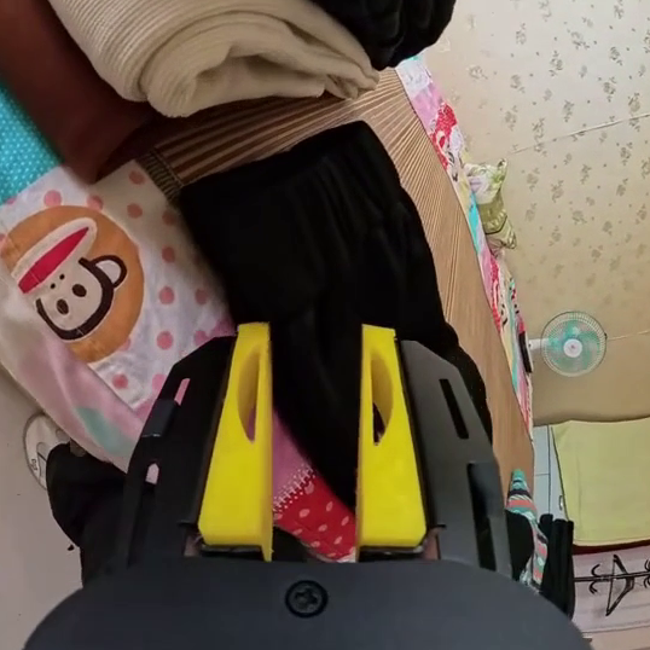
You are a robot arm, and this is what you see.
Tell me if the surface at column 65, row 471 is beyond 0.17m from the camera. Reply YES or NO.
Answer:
YES
